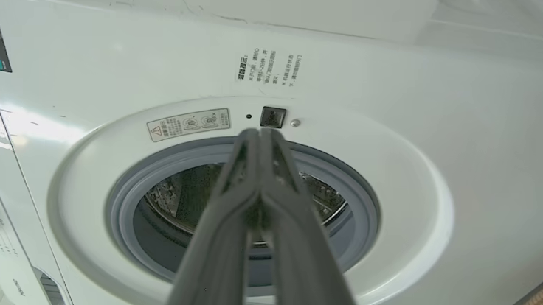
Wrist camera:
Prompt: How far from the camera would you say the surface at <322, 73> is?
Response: 11.2in.

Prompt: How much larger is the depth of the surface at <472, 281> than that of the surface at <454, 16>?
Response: 8.2in.

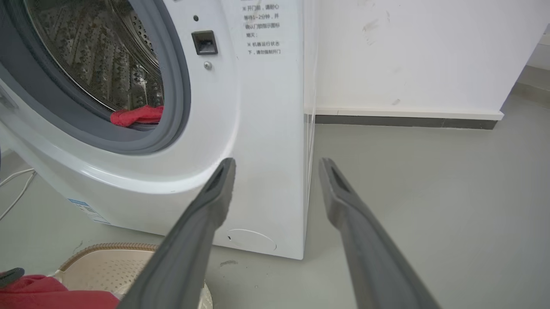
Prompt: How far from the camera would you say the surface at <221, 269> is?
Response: 19.8in.

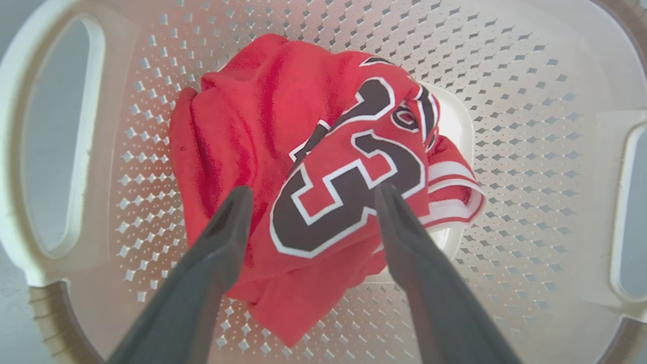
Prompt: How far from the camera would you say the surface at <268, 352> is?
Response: 7.2in.

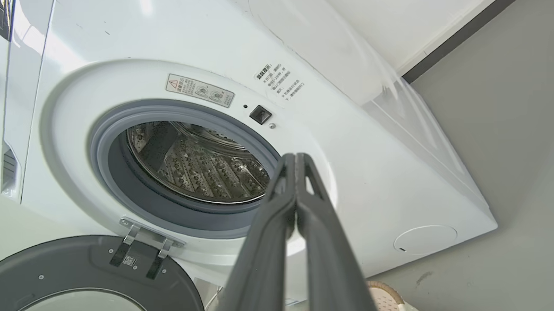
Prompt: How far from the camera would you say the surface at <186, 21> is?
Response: 10.0in.

